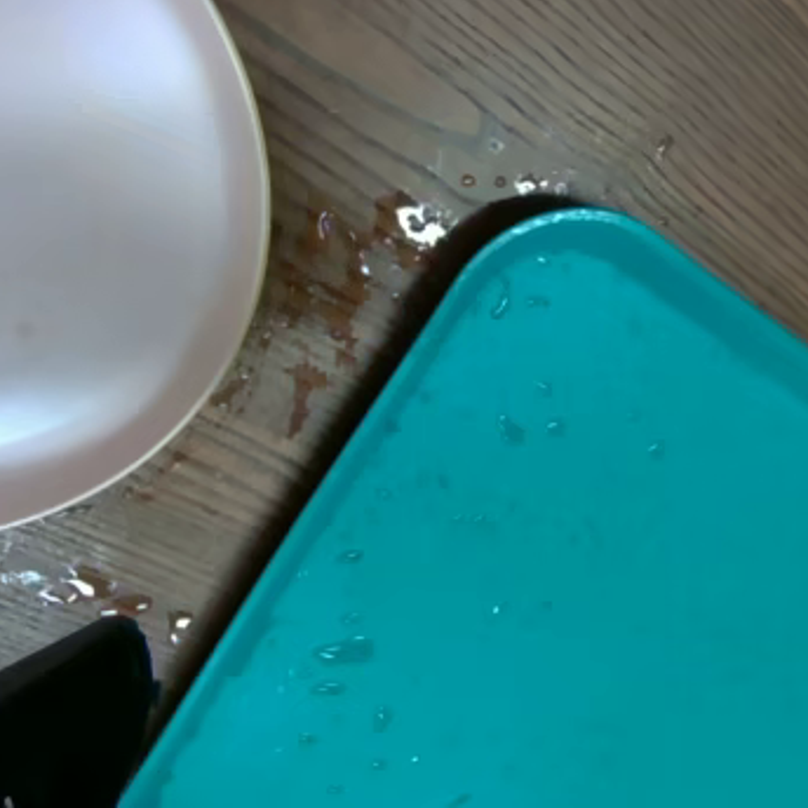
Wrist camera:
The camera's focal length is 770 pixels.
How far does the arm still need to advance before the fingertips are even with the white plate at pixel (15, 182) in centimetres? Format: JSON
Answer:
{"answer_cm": 13.3}
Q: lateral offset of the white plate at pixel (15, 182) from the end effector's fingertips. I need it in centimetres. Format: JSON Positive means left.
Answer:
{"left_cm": 13.3}
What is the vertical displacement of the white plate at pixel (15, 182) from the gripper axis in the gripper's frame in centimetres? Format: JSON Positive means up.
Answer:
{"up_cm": 3.3}
